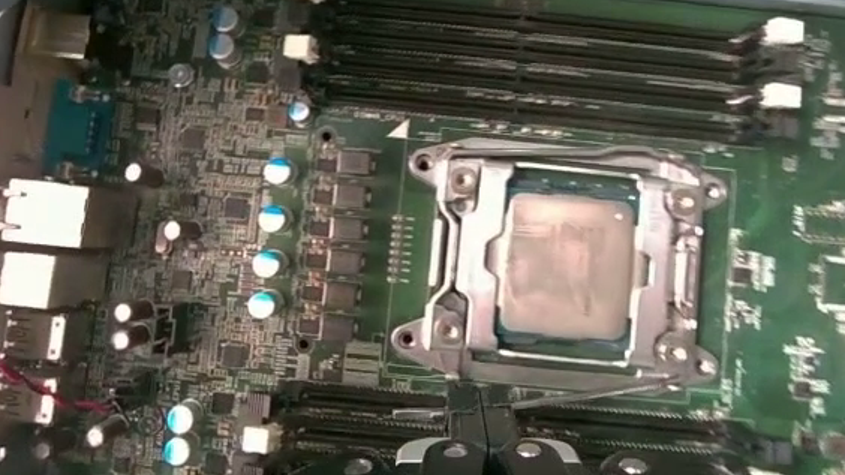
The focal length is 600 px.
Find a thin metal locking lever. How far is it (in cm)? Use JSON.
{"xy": [589, 396], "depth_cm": 18.4}
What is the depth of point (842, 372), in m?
0.19
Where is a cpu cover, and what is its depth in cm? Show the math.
Pixel: (466, 267)
Edges: (432, 257), (699, 275)
Apparent size = sqrt((699 - 432)^2 + (275 - 257)^2) = 268 px
Actual size: about 8.3 cm
Depth = focal length * actual size / apparent size = 600 * 8.3 / 268 = 18.6 cm
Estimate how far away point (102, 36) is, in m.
0.18
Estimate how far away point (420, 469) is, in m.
0.11
